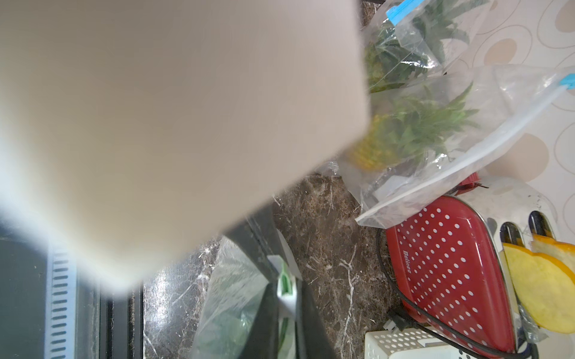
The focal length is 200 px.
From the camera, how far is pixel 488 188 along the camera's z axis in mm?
329

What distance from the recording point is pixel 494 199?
0.311 meters

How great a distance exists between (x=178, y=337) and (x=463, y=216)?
0.497 m

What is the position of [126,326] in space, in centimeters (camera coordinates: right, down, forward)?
(-26.5, 22.9, 33.3)

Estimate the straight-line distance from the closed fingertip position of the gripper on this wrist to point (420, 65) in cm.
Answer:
28.5

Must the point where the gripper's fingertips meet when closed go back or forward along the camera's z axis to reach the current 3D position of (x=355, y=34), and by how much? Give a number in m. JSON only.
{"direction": "back", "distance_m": 0.038}

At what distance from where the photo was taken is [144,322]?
1.113 ft

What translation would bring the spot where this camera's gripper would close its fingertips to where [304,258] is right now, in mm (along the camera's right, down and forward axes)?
(36, 102, 316)

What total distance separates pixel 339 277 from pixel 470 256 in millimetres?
223

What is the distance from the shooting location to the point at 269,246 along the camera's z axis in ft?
0.319

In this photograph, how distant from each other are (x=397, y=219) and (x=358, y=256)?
0.884ft

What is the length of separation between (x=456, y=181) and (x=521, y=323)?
0.858 feet

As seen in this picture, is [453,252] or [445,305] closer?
[453,252]

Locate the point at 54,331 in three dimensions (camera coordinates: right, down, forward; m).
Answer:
(-0.356, 0.219, 0.309)

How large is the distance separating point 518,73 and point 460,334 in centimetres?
34.1

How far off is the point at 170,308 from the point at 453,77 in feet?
1.747

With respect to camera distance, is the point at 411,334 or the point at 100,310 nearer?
the point at 100,310

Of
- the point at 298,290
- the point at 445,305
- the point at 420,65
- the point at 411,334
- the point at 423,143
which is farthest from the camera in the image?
the point at 411,334

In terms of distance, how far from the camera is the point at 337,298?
1.383ft

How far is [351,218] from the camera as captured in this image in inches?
17.47

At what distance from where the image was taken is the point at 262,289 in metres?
0.356

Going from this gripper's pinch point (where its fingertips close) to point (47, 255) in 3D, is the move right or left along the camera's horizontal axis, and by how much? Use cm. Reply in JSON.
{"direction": "left", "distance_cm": 37.3}

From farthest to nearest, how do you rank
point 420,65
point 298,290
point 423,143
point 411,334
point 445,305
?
point 411,334
point 445,305
point 423,143
point 420,65
point 298,290

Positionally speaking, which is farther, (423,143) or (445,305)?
(445,305)

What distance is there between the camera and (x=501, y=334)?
282 mm

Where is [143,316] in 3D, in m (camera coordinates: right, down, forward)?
(-0.243, 0.218, 0.340)

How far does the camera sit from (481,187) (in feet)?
1.105
